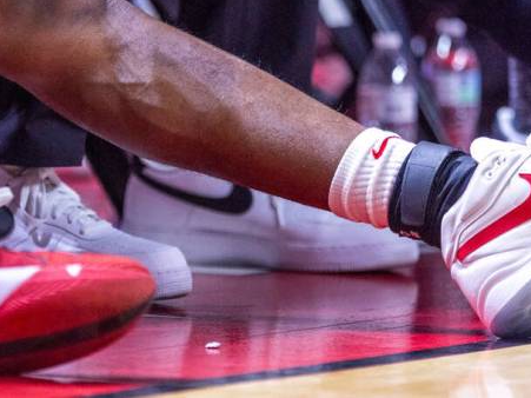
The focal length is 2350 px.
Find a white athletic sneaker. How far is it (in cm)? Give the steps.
Location: (250, 225)
Endpoints: (125, 199), (415, 260)
Size in pixels = √((415 - 125)² + (260 - 199)²) = 296 px
True size ≈ 29.6 cm
Depth = focal length × true size / size in pixels = 2350 × 29.6 / 296 = 235.0 cm
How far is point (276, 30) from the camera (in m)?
2.339
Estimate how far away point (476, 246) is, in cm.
182.5
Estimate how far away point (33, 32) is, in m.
1.905
